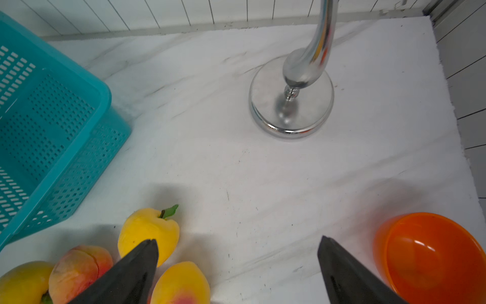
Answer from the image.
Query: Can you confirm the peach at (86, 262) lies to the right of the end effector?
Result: no
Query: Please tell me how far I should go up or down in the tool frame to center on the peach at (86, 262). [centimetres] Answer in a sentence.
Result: The up/down move of the end effector in its own frame that lines it up with the peach at (86, 262) is 15.1 centimetres down.
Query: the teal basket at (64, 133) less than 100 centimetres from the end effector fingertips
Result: yes
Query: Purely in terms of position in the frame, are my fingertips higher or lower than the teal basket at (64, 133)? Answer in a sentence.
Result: In the frame, the fingertips appear lower than the teal basket at (64, 133).
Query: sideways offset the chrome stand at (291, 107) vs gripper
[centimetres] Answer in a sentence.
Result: Relative to the jaws, the side-to-side position of the chrome stand at (291, 107) is 9.0 centimetres right.
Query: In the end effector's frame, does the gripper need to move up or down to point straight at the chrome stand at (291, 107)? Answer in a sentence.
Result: For pointing at the chrome stand at (291, 107), the required vertical shift in gripper coordinates is up.
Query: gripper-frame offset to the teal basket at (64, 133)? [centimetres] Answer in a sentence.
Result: Measured from the fingertips in the end effector's frame, the teal basket at (64, 133) lies 35.0 centimetres left, 3.5 centimetres down and 25.7 centimetres forward.
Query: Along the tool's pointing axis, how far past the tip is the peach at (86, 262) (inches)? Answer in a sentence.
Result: The remaining forward travel before the fingers are even with the peach at (86, 262) is 3.4 inches.
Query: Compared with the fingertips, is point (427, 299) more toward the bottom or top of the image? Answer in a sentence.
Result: Point (427, 299) is closer to the bottom edge than the fingertips.
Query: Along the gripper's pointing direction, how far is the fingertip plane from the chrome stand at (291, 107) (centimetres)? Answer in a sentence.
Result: The forward distance from the fingertips along the approach axis to the chrome stand at (291, 107) is 22.9 centimetres.
